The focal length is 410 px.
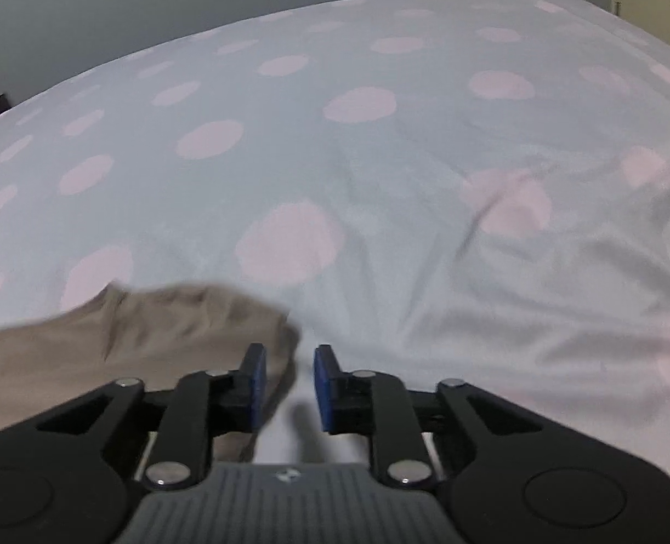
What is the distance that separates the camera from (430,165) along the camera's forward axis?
299mm

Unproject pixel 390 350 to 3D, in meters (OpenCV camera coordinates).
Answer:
(0.028, 0.040, 0.204)

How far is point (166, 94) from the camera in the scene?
49.8 centimetres

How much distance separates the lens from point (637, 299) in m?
0.193

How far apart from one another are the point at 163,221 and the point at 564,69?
47.5 cm

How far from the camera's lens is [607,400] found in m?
0.165

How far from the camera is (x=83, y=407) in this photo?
0.241 ft

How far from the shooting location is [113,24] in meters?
1.223

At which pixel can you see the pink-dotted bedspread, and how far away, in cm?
(352, 150), 32.6 cm

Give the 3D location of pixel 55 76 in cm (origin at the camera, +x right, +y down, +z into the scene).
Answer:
(-119.7, -85.3, 132.8)

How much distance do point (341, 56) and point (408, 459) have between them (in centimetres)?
52.3

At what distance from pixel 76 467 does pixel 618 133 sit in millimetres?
427

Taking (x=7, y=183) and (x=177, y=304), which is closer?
(x=177, y=304)

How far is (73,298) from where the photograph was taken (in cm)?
25.9

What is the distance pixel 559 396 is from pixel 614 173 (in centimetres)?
19.9

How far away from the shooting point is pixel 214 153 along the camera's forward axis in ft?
1.185

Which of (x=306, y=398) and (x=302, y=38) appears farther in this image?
(x=302, y=38)

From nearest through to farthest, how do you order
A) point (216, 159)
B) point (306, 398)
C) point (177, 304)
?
point (306, 398)
point (177, 304)
point (216, 159)
